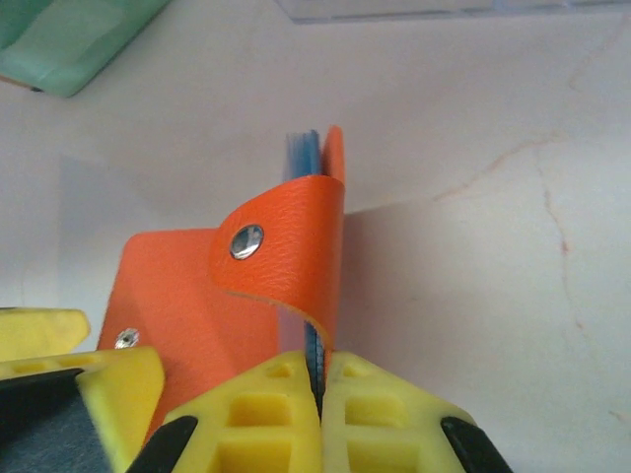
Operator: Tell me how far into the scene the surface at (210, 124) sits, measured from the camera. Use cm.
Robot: Approx. 22.5 cm
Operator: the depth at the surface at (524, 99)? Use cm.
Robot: Approx. 12.6 cm
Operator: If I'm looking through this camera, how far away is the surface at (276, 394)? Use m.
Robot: Approx. 0.072 m
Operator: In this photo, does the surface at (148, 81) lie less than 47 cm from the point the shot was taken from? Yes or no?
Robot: Yes
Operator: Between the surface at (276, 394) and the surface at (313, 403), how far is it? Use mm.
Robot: Approx. 8 mm
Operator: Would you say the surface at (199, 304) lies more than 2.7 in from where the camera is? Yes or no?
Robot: Yes
